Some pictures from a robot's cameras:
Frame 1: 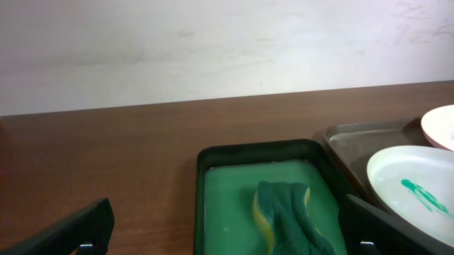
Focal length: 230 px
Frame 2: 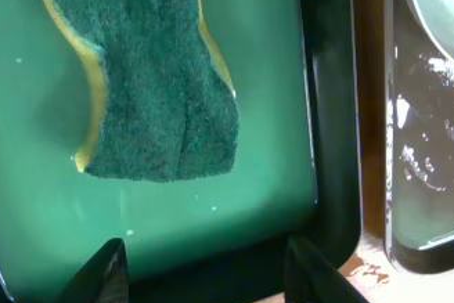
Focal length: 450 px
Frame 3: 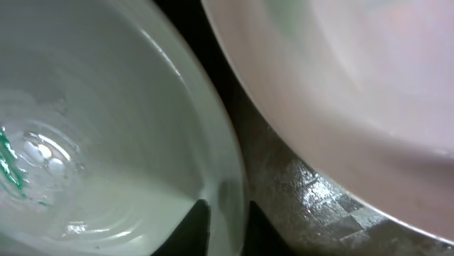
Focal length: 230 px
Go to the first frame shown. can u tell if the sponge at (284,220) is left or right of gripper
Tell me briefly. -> Easy: right.
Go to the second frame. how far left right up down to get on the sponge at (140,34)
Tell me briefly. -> 1.1 inches left and 0.7 inches up.
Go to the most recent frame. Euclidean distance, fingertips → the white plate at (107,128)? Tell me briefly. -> My estimate: 2.3 inches.
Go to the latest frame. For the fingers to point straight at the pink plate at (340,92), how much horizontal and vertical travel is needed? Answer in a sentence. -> Move 1.4 inches right and 2.0 inches up to align with the pink plate at (340,92).
